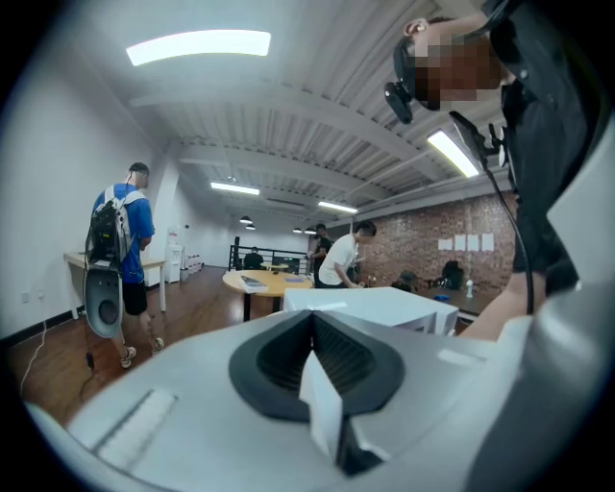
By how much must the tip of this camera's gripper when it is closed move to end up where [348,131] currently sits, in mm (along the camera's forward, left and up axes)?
(1363, -483, 1372)

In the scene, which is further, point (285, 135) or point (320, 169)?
point (320, 169)

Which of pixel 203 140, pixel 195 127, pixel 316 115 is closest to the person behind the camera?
pixel 316 115

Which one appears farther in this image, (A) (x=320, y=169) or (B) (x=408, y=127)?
(A) (x=320, y=169)

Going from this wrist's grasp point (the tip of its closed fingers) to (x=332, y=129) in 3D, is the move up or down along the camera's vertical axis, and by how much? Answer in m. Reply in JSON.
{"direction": "up", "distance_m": 1.665}

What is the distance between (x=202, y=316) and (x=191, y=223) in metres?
3.007

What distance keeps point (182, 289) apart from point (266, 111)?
3.506m

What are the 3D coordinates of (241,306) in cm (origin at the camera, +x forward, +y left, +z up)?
(223.7, 112.4, -112.2)

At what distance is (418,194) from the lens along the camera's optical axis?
2629 mm

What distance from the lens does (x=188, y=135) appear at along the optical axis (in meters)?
1.819

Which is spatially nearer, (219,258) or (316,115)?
(316,115)

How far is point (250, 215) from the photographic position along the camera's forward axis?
4770mm

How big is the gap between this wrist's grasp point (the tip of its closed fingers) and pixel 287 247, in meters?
5.032

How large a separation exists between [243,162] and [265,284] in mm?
2322

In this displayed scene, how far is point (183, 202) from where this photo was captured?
291.6 cm

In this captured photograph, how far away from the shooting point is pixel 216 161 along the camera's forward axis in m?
2.265

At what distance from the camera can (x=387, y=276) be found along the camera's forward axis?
135.56 inches

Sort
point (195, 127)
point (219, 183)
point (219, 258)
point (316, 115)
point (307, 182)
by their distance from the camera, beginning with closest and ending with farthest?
point (316, 115) → point (195, 127) → point (219, 183) → point (307, 182) → point (219, 258)

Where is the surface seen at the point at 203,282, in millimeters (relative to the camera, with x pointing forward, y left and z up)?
(3053, 2558, -1021)

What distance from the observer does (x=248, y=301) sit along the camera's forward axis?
4.653 feet

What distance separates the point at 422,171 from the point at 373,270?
9.456 feet

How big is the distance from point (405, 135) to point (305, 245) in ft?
14.139

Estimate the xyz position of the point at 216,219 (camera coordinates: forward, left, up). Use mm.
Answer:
(4534, 3141, 728)

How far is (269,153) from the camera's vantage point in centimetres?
250.7

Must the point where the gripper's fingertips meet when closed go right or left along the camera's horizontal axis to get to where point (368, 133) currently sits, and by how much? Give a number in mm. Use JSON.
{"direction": "right", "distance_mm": 738}

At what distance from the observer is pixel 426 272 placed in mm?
2490

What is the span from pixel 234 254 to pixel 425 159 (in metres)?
5.227
